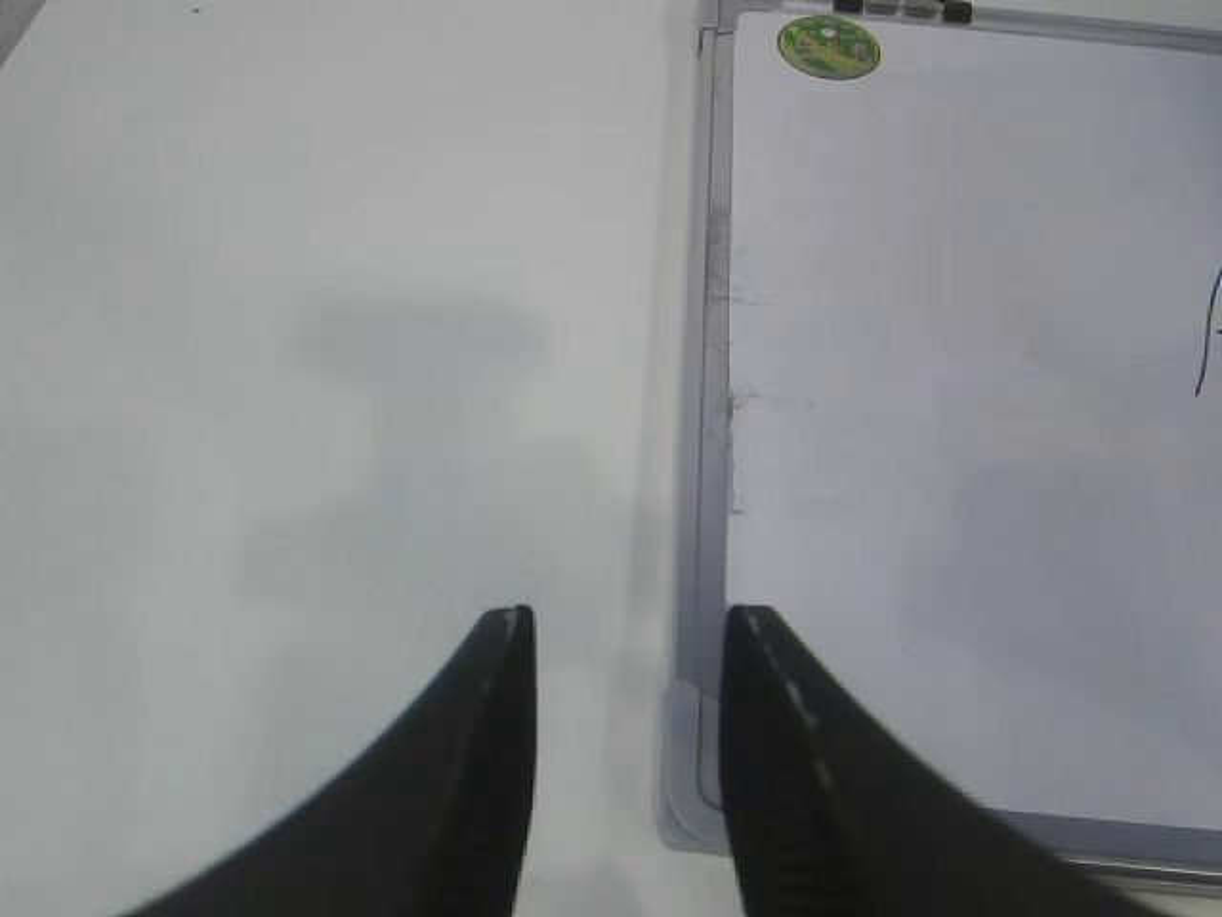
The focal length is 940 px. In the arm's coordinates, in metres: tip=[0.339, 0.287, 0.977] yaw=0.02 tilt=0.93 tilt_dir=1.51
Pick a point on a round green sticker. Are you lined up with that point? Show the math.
Round green sticker: at (825, 46)
Where the gripper would land if lowered straight down: (557, 855)
Gap right in the image ≈ 0.117 m
Gap up in the image ≈ 0.366 m
Image right, in the arm's axes = (cos(yaw), sin(yaw)) = (cos(0.02), sin(0.02)) = (1.000, 0.020)
Image up, in the arm's axes = (-sin(yaw), cos(yaw)) = (-0.020, 1.000)
Move = gap right × image right + gap up × image up = 0.117 × (1.000, 0.020) + 0.366 × (-0.020, 1.000) = (0.110, 0.368) m
Goal = tip + move = (0.339, 0.287) + (0.110, 0.368) = (0.449, 0.655) m
Length of the move = √(0.110² + 0.368²) = 0.384 m
Lined up (within 0.02 m)? 0.384 ≥ 0.02, so no
